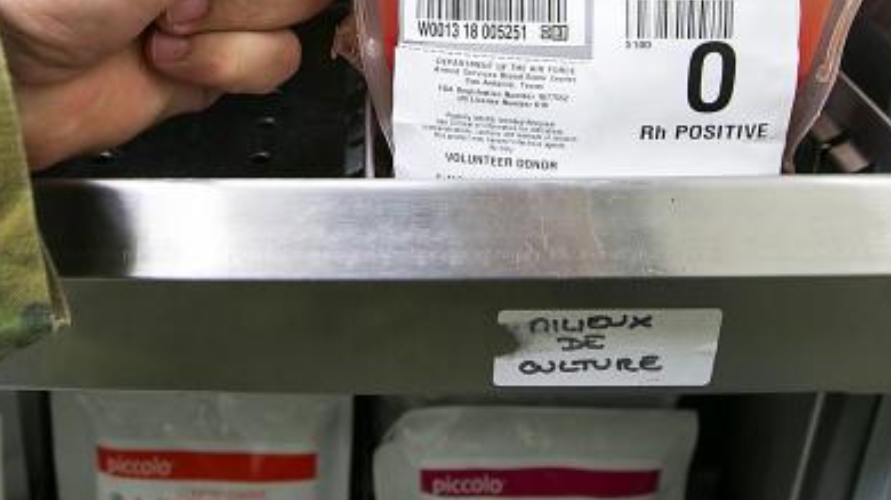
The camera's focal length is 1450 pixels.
Judge whether the blood bag label near (590, 69) lies more than 690mm away from the camera. Write 1 for yes and 0 for no. 0
From where this photo was taken, how far away is the surface at (234, 229) (mm)? 353mm
Estimate the camera's range to the surface at (149, 204). [mm] 357mm
Camera-to-surface at (348, 307) range (mm)? 368mm
In this picture, how far from the camera is the surface at (517, 204) (mm)? 352mm
